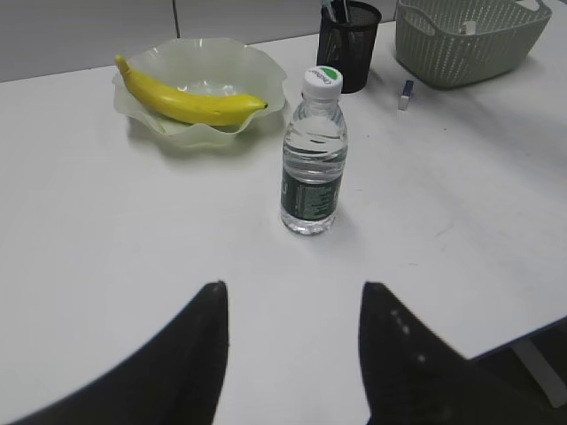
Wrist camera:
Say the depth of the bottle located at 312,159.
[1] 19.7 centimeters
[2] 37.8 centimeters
[2] 37.8 centimeters
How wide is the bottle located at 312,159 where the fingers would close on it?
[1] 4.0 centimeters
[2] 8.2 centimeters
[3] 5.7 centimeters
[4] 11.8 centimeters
[3] 5.7 centimeters
